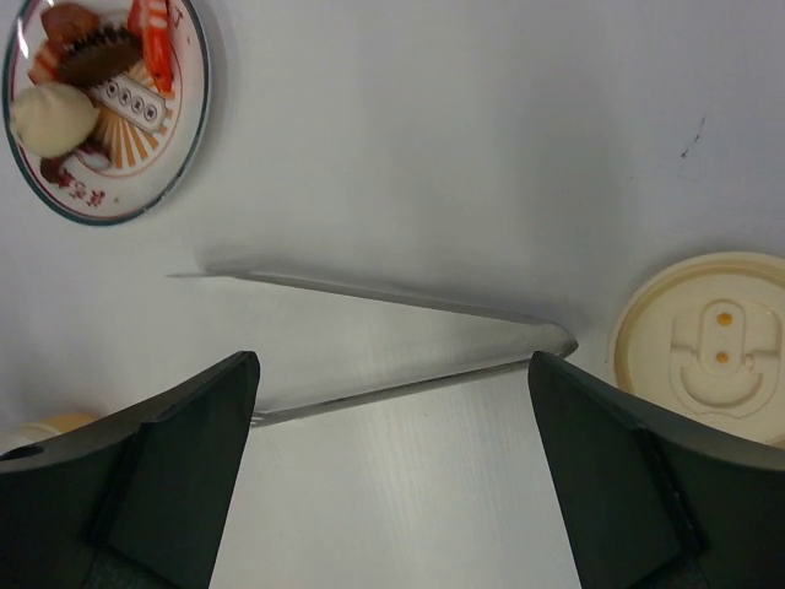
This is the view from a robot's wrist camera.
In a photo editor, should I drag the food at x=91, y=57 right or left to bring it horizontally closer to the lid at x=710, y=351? right
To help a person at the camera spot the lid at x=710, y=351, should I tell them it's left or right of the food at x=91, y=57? right
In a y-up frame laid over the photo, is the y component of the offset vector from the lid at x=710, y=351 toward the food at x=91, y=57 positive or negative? positive
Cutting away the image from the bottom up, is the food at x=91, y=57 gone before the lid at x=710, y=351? no
